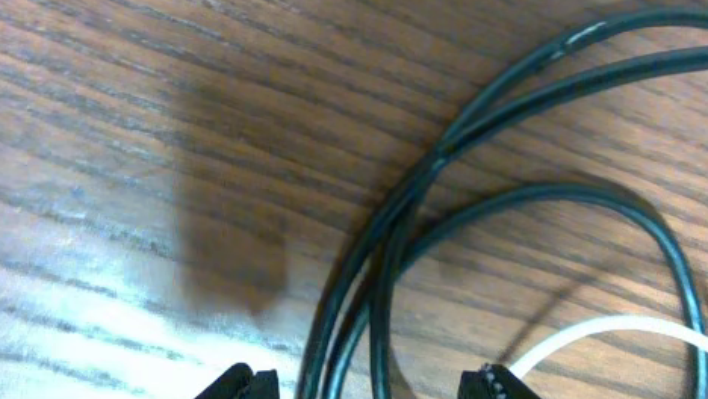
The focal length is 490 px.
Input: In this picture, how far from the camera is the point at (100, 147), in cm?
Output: 10.1 centimeters
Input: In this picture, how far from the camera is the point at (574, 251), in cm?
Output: 12.6 centimeters
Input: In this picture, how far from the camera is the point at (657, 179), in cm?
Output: 12.7 centimeters
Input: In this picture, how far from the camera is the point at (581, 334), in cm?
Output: 13.0 centimeters
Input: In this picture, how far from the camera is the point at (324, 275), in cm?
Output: 11.4 centimeters
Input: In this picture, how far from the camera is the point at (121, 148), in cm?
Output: 10.2 centimeters
